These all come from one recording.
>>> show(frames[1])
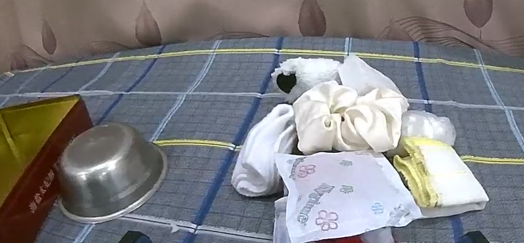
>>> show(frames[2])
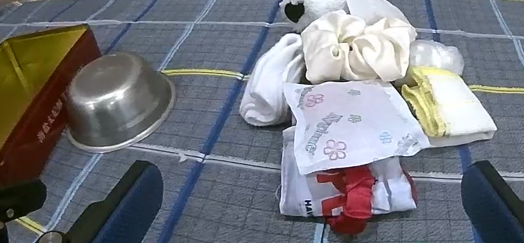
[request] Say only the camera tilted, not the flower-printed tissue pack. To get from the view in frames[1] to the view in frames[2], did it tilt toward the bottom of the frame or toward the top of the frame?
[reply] toward the bottom of the frame
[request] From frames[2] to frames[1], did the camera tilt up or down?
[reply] up
